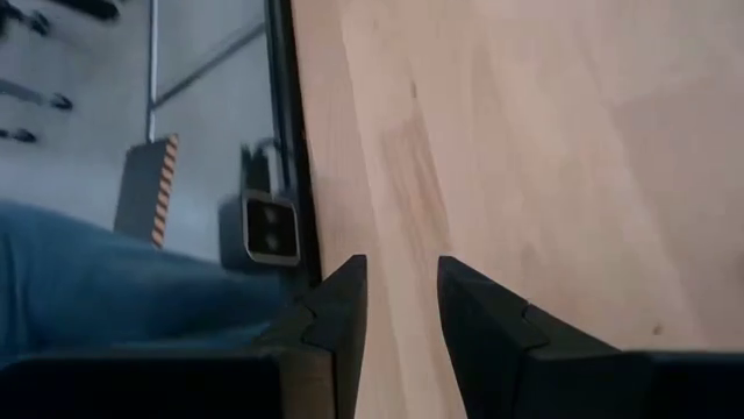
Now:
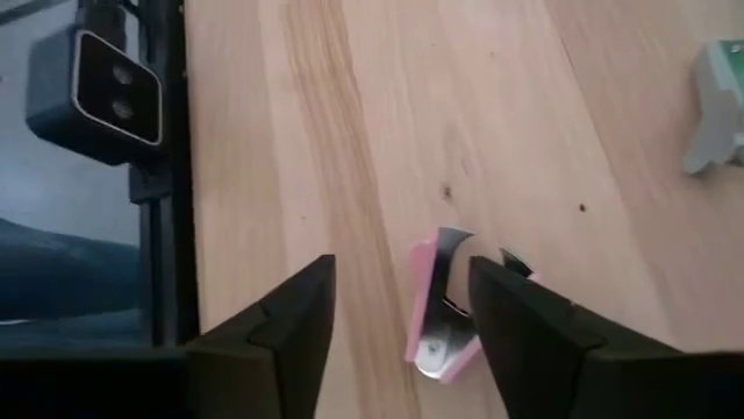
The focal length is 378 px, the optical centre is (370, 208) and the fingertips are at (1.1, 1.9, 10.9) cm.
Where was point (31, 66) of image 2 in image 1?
[220, 225]
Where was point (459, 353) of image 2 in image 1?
out of view
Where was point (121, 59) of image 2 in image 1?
[269, 205]
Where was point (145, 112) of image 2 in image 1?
[287, 238]
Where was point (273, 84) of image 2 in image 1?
[377, 204]
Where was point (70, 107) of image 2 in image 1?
[244, 253]
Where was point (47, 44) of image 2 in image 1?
[228, 209]
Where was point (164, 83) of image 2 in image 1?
[297, 204]
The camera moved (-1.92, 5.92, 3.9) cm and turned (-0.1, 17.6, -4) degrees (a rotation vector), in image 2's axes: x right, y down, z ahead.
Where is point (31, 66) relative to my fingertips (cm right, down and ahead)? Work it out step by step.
Same point in image 1: (220, 225)
Lens distortion: small
Corrected for the turn = (220, 225) rotated by (0.1, -17.6, 4) degrees = (60, 210)
Disparity in y = 210 - 66 = 144 px
Pixels from centre = 210 - 208 = 2 px
Depth = (focal length · move down - pixels from centre · move ahead) / disparity = (378 · 5.92 - 2 · 3.9) / 144 = (2237.76 - 7.8) / 144 = 2229.96 / 144 = 15.5 cm
Right of the camera = (x - centre x) · depth / focal length = (31 - 370) · 15.5 / 378 = -13.9 cm
Down from the camera = (y - centre y) · depth / focal length = (66 - 208) · 15.5 / 378 = -5.8 cm
From the fingertips = (right, down, depth) - fingertips = (-13.9, -5.8, 15.5) - (1.1, 1.9, 10.9) = (-15.0, -7.7, 4.6) cm
If I closed now, would that point be between the fingertips? no
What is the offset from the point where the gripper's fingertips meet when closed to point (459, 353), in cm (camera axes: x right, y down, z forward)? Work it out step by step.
Same point in image 1: out of view, so can't triangulate
Depth by eye ≈ 13.5 cm
Right of the camera = (x - centre x) · depth / focal length = (459 - 370) · 13.5 / 378 = 3.2 cm
Down from the camera = (y - centre y) · depth / focal length = (353 - 208) · 13.5 / 378 = 5.2 cm
From the fingertips = (right, down, depth) - fingertips = (3.2, 5.2, 13.5) - (1.1, 1.9, 10.9) = (2.1, 3.3, 2.6) cm
If I closed now, would that point be between the fingertips? no
